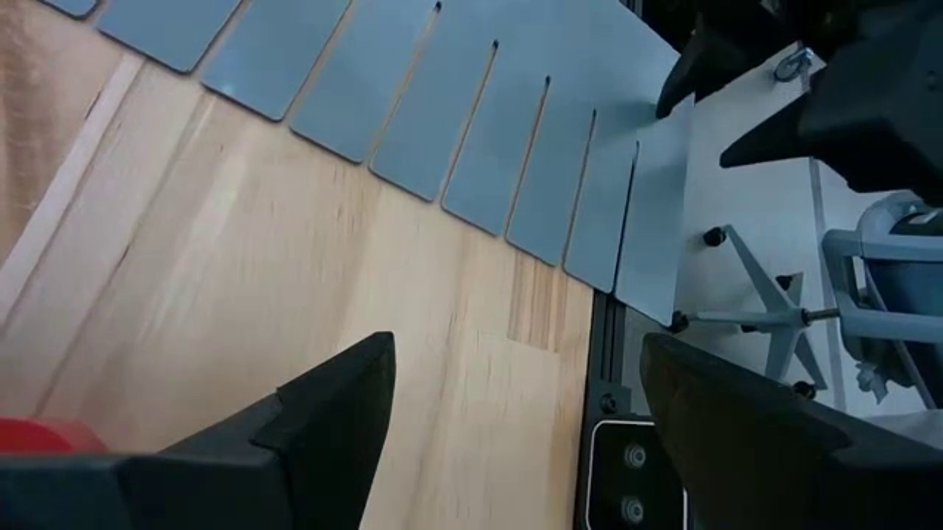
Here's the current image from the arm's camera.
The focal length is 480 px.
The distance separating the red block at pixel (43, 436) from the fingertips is 0.117m.
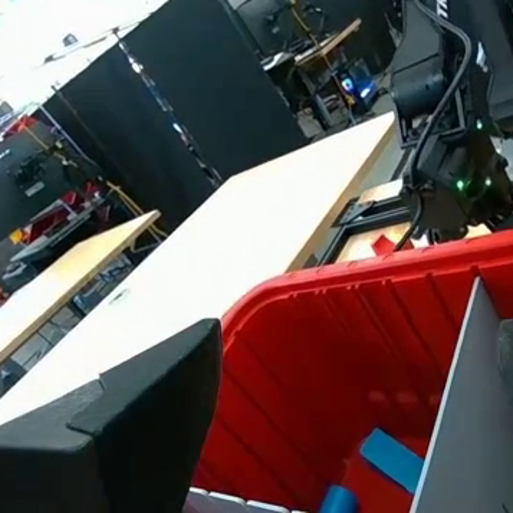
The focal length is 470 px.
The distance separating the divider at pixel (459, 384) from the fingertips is 0.161m.
